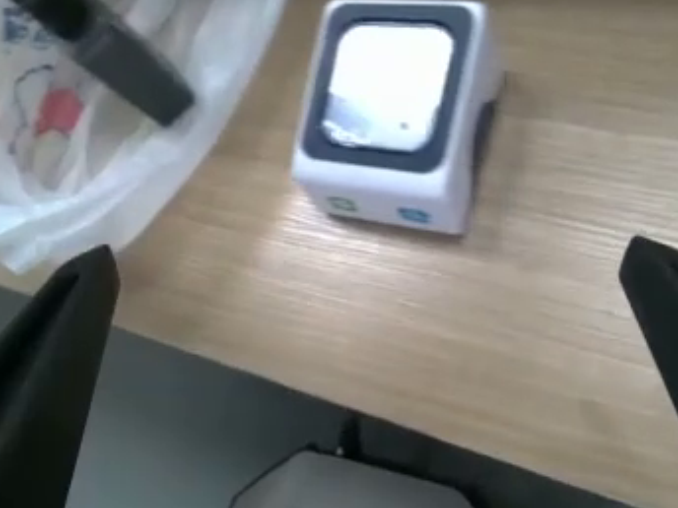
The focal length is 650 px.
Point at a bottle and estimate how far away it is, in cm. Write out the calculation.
Position in the image: (103, 44)
Edge pixels: (74, 60), (115, 15)
Span in the image = √((115 - 74)² + (60 - 15)²) = 61 px
Real span ≈ 3.8 cm
Depth = focal length × real span / span in the image = 650 × 3.8 / 61 = 40.5 cm
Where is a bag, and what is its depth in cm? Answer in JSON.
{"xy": [42, 172], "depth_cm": 49.7}
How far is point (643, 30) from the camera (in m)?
0.364
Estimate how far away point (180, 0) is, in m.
0.493
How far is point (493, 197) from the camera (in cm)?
37.3
